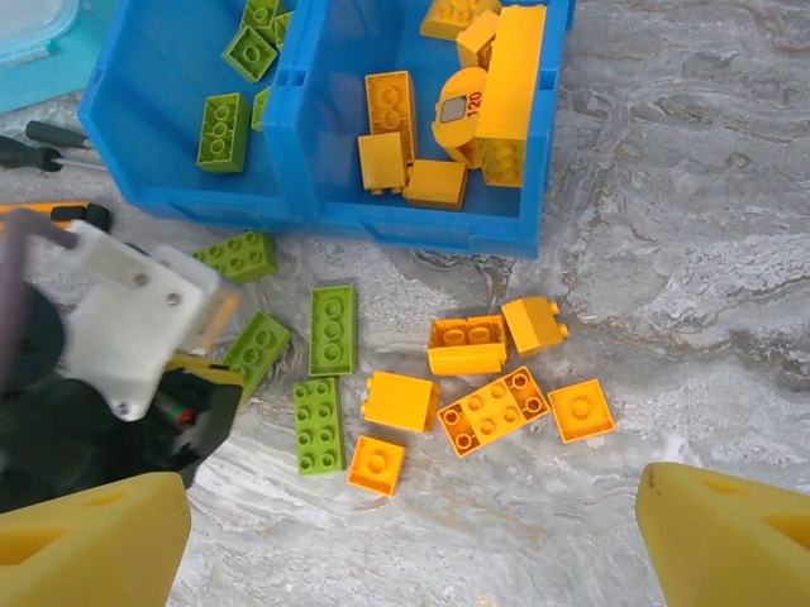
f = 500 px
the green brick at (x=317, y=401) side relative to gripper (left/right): left
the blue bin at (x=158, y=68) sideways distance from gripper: left 18.6cm
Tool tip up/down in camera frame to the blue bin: up
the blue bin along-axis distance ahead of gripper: 33.9cm
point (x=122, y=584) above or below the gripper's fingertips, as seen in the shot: below
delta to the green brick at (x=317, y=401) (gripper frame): left 6.3cm / down 13.6cm / forward 21.3cm
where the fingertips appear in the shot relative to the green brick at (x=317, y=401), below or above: below
